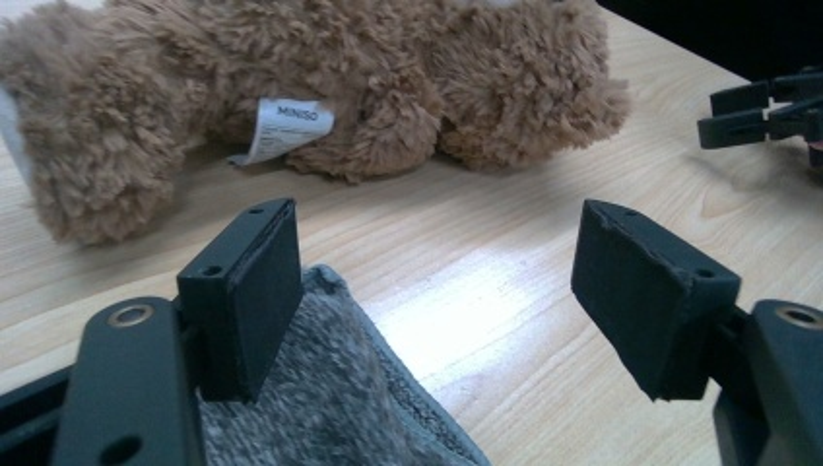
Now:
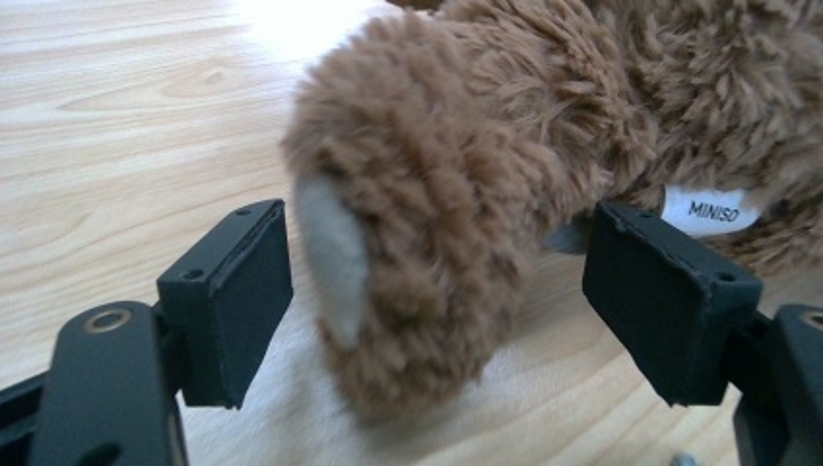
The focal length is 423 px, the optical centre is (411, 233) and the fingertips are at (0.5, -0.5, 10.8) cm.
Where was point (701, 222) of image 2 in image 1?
[291, 120]
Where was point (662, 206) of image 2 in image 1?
[257, 109]
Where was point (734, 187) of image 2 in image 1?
[307, 98]
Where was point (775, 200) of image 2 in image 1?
[345, 108]
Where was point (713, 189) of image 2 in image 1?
[293, 99]
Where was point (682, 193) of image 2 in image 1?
[271, 102]
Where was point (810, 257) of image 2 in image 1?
[389, 143]
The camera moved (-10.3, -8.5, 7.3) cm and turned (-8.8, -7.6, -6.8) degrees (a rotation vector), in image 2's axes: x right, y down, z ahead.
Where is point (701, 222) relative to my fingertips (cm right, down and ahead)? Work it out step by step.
In image 1: (291, 120)
Lens distortion: small
With the camera's turn undone = (291, 120) rotated by (8.8, 7.6, 6.8) degrees = (363, 40)
Disparity in x = 363 − 701 = -338 px
Pixels from centre = 363 − 411 = -48 px
Depth = (focal length × move right − pixels from centre × move ahead) / disparity = (423 × (-10.3) − (-48) × 7.3) / (-338) = (-4356.9 − (-350.4)) / (-338) = -4006.5 / (-338) = 11.9 cm
Right of the camera = (x − centre x) × depth / focal length = (701 − 411) × 11.9 / 423 = 8.2 cm
Down from the camera = (y − centre y) × depth / focal length = (222 − 233) × 11.9 / 423 = -0.3 cm
Offset = (right, down, depth) − fingertips = (8.2, -0.3, 11.9) − (0.5, -0.5, 10.8) = (7.7, 0.2, 1.1) cm
Would closing now pinch that exact spot? no
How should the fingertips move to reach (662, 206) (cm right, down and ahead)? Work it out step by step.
In image 1: (257, 109)
Lens distortion: small
With the camera's turn undone = (257, 109) rotated by (8.8, 7.6, 6.8) degrees = (330, 26)
Disparity in x = 330 − 662 = -332 px
Pixels from centre = 330 − 411 = -81 px
Depth = (focal length × move right − pixels from centre × move ahead) / disparity = (423 × (-10.3) − (-81) × 7.3) / (-332) = (-4356.9 − (-591.3)) / (-332) = -3765.6 / (-332) = 11.3 cm
Right of the camera = (x − centre x) × depth / focal length = (662 − 411) × 11.3 / 423 = 6.7 cm
Down from the camera = (y − centre y) × depth / focal length = (206 − 233) × 11.3 / 423 = -0.7 cm
Offset = (right, down, depth) − fingertips = (6.7, -0.7, 11.3) − (0.5, -0.5, 10.8) = (6.2, -0.2, 0.5) cm
Would closing now pinch that exact spot? no
